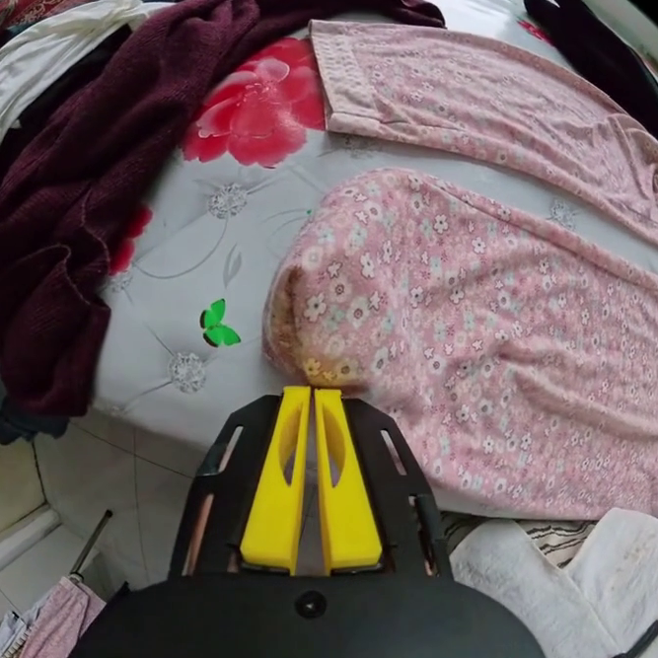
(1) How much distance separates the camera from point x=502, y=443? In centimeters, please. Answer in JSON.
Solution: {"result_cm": 19}
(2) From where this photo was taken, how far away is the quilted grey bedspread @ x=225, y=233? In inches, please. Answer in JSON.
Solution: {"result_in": 8}
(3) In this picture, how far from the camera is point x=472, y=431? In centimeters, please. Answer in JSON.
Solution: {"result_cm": 18}
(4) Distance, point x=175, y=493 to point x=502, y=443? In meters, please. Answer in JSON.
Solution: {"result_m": 1.47}
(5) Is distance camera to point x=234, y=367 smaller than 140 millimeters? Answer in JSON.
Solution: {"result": false}
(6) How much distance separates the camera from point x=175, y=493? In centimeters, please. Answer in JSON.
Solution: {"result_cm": 108}
